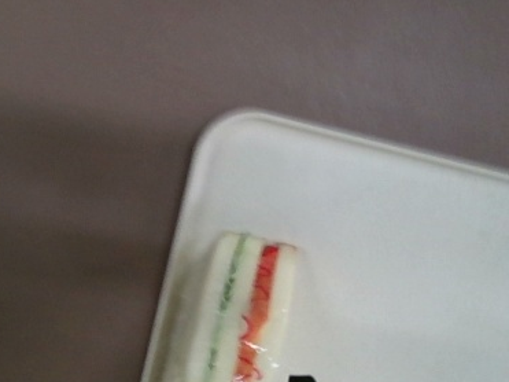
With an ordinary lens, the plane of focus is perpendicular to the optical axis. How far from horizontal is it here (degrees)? Around 10°.
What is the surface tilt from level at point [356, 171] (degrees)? Around 0°.
